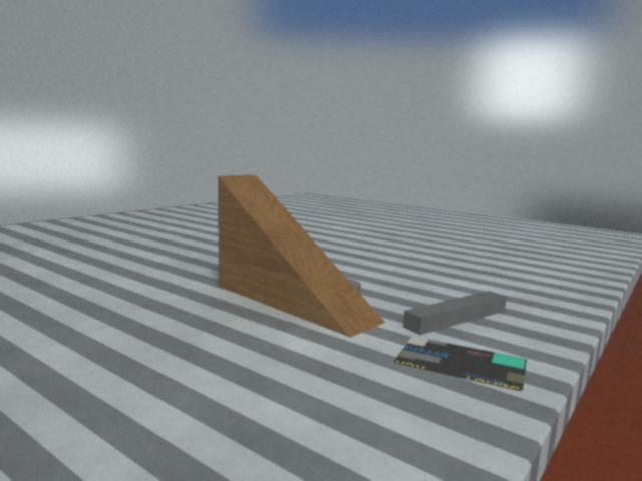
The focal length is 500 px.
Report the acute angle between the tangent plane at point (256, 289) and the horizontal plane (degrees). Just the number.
90
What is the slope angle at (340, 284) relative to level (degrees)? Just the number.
33
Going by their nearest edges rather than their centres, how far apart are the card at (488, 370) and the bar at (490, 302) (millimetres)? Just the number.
5
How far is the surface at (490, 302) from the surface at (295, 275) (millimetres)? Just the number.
180
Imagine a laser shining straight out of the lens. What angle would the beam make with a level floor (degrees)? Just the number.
12
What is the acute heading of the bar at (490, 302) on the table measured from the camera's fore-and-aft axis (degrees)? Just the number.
54
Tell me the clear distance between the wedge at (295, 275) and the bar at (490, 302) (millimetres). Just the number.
16
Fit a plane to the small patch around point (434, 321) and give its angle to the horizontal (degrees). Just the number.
90
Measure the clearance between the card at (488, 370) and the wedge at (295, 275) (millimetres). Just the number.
33
